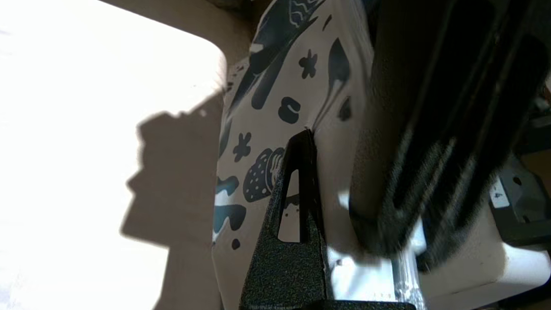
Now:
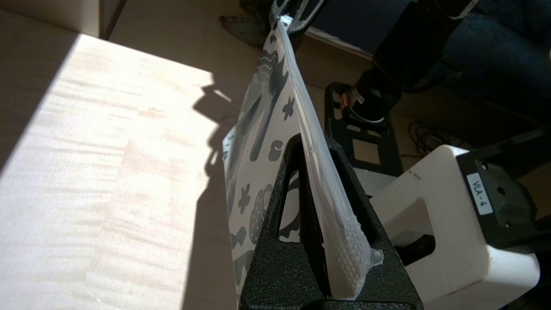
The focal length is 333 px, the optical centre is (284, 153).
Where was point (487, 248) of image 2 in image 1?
[502, 246]
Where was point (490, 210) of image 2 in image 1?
[506, 203]
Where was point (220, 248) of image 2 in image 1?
[193, 246]
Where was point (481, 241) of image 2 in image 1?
[496, 238]
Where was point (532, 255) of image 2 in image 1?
[545, 252]
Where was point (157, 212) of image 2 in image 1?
[111, 204]
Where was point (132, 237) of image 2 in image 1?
[77, 237]
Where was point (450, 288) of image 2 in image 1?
[454, 287]
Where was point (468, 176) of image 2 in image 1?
hidden
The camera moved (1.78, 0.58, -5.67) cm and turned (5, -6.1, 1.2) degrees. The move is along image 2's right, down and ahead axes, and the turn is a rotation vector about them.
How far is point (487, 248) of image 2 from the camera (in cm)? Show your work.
In image 1: (502, 246)
Lens distortion: small
Corrected for the turn = (502, 246) rotated by (-5, 6.1, -1.2) degrees = (567, 282)
Disparity in x = 567 - 487 = 80 px
Pixels from centre = 567 - 284 = 283 px
Depth = (focal length × move right - pixels from centre × move ahead) / disparity = (333 × 1.78 - 283 × (-5.67)) / 80 = (592.74 - (-1604.61)) / 80 = 2197.35 / 80 = 27.5 cm
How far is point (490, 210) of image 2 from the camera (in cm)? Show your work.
In image 1: (506, 203)
Lens distortion: small
Corrected for the turn = (506, 203) rotated by (-5, 6.1, -1.2) degrees = (567, 233)
Disparity in x = 567 - 490 = 77 px
Pixels from centre = 567 - 284 = 283 px
Depth = (focal length × move right - pixels from centre × move ahead) / disparity = (333 × 1.78 - 283 × (-5.67)) / 77 = (592.74 - (-1604.61)) / 77 = 2197.35 / 77 = 28.5 cm
